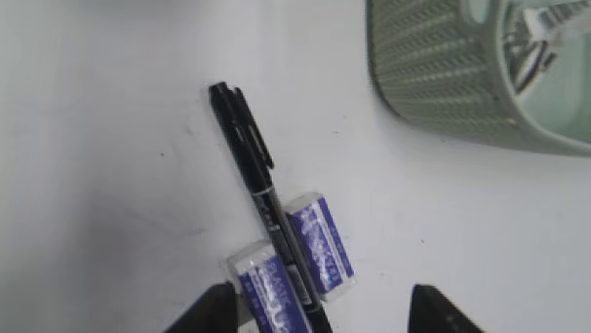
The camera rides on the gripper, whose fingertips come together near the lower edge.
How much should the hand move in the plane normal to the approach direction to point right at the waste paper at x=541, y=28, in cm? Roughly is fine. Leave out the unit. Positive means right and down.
13, -6
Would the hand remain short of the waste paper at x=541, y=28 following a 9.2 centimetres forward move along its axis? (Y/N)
Y
